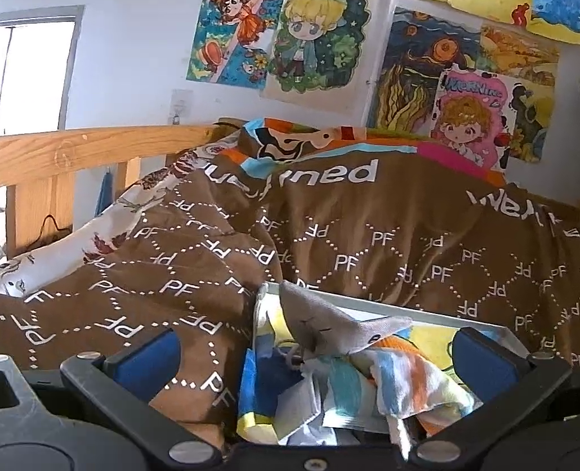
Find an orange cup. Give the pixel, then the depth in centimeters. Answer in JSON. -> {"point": null, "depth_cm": null}
